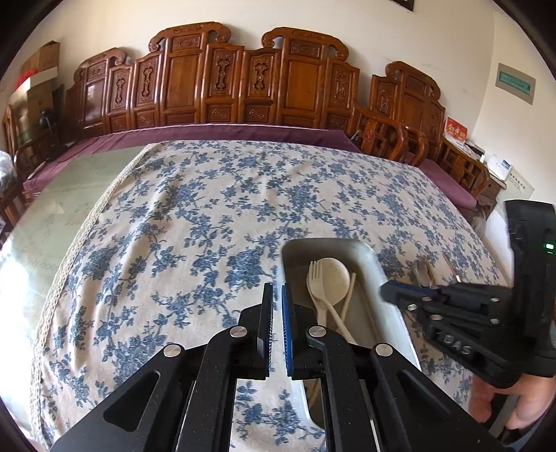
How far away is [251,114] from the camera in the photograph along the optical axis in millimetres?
1089

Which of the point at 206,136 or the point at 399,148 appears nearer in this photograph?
the point at 399,148

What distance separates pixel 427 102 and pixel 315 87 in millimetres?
890

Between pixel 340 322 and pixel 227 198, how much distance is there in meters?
0.283

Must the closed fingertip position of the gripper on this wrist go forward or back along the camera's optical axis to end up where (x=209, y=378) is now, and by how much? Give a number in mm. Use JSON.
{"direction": "back", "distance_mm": 75}

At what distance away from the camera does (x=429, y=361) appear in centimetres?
19.8

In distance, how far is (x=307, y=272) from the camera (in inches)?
11.07

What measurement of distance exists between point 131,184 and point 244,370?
1.587 ft

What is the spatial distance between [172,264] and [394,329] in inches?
11.49

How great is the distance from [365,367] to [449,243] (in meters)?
0.491

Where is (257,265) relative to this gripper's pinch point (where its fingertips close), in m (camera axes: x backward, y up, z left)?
(-0.155, -0.005, 0.027)

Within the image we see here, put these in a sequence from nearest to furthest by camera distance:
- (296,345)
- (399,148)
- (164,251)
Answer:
(296,345) < (164,251) < (399,148)

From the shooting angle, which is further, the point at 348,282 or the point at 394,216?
the point at 394,216

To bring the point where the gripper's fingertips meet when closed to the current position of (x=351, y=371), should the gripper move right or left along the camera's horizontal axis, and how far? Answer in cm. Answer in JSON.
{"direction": "right", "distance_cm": 2.5}

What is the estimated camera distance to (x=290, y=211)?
1.217ft

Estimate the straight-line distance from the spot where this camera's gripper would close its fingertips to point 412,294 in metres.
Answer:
0.113

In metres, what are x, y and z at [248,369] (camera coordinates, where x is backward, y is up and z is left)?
(-0.067, -0.049, 0.011)

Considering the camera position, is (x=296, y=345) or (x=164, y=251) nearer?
(x=296, y=345)

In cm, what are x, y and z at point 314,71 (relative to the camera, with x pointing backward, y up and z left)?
(-96.9, 97.1, -21.5)

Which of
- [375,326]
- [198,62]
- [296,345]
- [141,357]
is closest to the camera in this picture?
[296,345]

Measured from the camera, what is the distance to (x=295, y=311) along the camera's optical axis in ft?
0.314

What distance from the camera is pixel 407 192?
0.516m

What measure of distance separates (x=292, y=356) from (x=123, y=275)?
0.271 m

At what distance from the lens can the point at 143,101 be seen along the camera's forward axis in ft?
3.059

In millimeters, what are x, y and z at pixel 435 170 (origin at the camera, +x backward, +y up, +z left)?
(-1030, 416, -991)

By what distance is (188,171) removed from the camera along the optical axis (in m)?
0.439

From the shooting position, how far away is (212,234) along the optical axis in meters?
0.316
